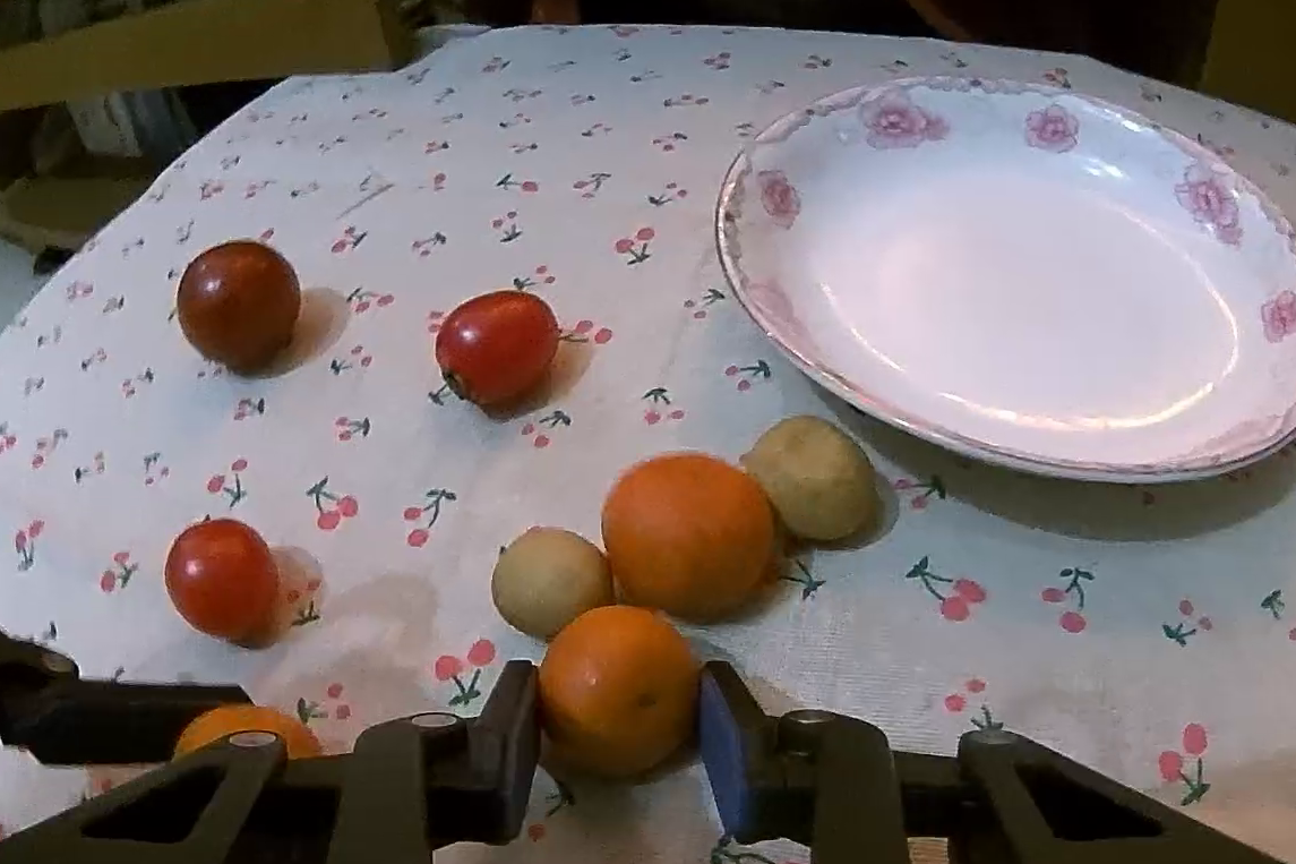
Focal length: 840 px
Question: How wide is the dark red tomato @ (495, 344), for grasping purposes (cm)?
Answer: 3.3 centimetres.

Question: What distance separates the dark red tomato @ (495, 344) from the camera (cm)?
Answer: 21.4 centimetres.

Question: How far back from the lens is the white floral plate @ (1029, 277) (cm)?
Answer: 22.3 centimetres.

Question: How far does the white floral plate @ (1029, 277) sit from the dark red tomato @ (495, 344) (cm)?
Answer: 15.5 centimetres.

